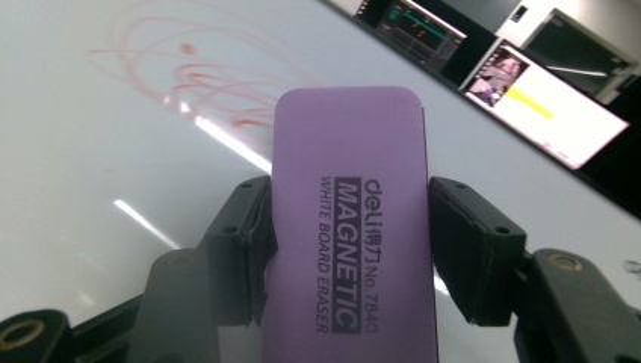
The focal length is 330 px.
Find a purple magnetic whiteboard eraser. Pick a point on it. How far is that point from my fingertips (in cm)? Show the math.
Where the fingertips would meet: at (345, 206), depth ≈ 11.2 cm
Purple magnetic whiteboard eraser: at (349, 306), depth ≈ 8.7 cm
Ahead = object depth − fingertip depth = 8.7 − 11.2 = -2.5 cm
Right of the fingertips ≈ -0.1 cm
Down from the fingertips ≈ 2.5 cm
Total distance = √(ahead² + right² + down²) = √((-2.5)² + (-0.1)² + 2.5²) = 3.5 cm
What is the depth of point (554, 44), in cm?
316.7
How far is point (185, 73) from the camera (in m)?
0.136
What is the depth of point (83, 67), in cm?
13.2
